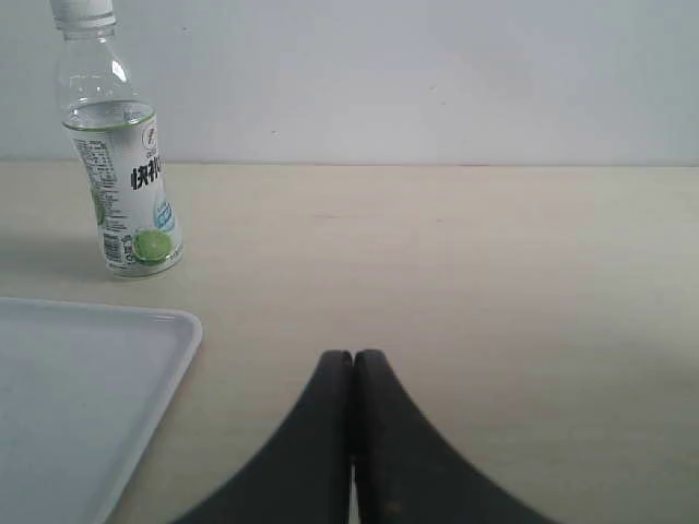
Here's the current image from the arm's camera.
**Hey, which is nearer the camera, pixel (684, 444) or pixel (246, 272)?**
pixel (684, 444)

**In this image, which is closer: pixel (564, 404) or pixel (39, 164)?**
pixel (564, 404)

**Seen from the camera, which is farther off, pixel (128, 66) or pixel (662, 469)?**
pixel (128, 66)

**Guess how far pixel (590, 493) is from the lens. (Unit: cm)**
29.8

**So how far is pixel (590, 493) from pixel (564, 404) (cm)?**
6.3

